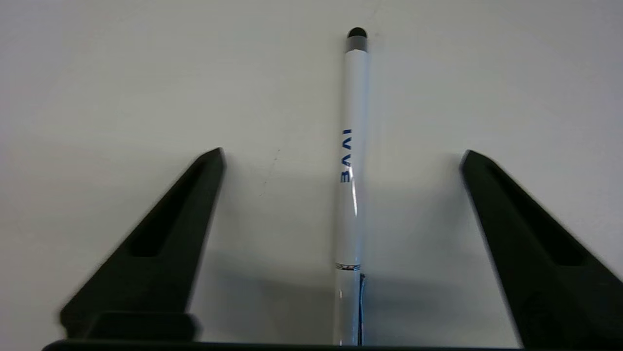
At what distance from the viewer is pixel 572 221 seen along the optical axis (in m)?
0.148

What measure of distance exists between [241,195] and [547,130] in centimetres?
15.5

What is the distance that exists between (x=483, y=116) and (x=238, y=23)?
137 mm

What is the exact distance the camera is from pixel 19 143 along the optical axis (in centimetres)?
17.1

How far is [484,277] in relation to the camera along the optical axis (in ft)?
0.483

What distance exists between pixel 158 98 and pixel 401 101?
129mm

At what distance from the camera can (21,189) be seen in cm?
16.8

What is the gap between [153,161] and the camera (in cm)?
16.5

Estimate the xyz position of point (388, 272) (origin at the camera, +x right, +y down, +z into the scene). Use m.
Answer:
(0.036, 0.046, 0.150)

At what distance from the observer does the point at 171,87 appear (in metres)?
0.169

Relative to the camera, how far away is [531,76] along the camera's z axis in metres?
0.156

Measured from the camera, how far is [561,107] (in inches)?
6.06

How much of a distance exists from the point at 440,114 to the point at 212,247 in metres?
0.132

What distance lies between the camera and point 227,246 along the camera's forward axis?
157mm

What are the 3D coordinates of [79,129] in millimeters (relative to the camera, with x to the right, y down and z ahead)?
(-127, -25, 170)

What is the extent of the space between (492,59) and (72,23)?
0.760 feet

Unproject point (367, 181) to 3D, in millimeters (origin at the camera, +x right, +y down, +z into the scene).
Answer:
(27, 3, 156)

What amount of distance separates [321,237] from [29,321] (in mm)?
154
